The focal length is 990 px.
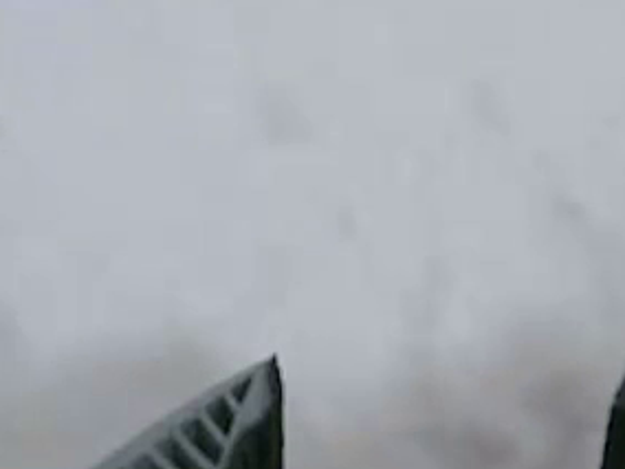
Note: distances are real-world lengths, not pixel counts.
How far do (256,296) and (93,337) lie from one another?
24 mm

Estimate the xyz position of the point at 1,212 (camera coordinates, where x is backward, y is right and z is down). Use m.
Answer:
(-0.149, -0.046, -0.003)

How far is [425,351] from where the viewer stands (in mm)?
137

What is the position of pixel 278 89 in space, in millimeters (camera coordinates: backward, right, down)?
(-144, -5, -21)

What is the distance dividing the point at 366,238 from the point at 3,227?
2.13 inches

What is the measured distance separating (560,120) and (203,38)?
2.09 inches

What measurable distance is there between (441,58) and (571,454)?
58 millimetres

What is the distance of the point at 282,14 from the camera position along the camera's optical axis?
0.14 meters

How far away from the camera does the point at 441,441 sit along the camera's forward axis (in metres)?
0.14

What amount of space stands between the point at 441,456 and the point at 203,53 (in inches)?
2.64

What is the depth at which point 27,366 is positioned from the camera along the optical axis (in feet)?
0.48

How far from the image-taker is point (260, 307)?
0.14 m

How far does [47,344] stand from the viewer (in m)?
0.14

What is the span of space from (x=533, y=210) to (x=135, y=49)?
63mm

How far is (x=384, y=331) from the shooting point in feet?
0.45

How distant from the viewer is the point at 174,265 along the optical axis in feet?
0.47

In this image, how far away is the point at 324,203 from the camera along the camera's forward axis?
0.14 meters

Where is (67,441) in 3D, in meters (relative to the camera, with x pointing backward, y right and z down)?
(-0.143, -0.035, 0.030)
